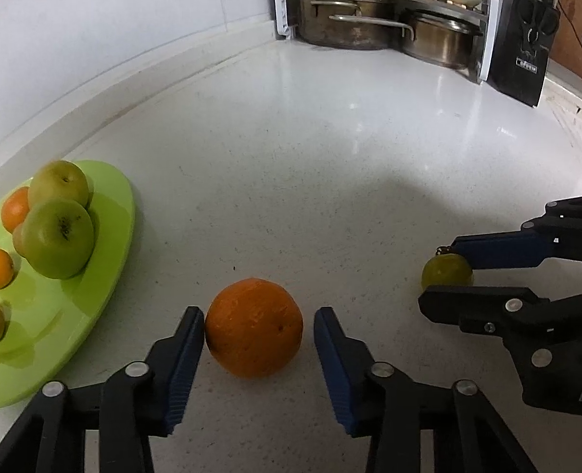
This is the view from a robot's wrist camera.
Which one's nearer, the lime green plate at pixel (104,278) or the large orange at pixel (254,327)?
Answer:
Should be the large orange.
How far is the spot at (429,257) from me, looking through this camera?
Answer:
It's roughly 6.5 inches from the lens.
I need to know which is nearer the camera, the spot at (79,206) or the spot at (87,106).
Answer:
Going with the spot at (79,206).
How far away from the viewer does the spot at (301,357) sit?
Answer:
Maybe 5.1 inches.
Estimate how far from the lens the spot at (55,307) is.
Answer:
5.3 inches or so.
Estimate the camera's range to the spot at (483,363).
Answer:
Maybe 4.8 inches.
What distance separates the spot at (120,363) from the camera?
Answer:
Looks like 4.9 inches.
